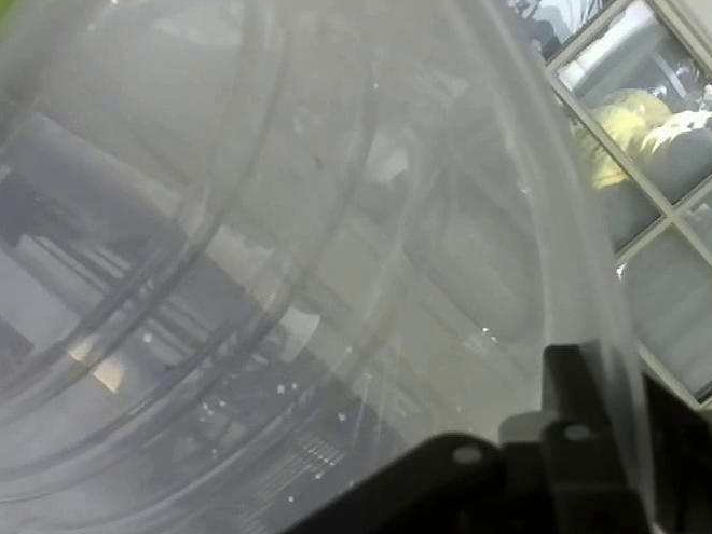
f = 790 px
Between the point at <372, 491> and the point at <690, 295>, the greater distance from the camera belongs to the point at <690, 295>.
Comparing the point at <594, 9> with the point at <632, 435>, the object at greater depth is the point at <594, 9>.
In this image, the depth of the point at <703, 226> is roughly 123.6 centimetres.
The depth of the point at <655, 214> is 124.5 centimetres.
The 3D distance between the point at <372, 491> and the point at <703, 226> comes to 126.3 centimetres.
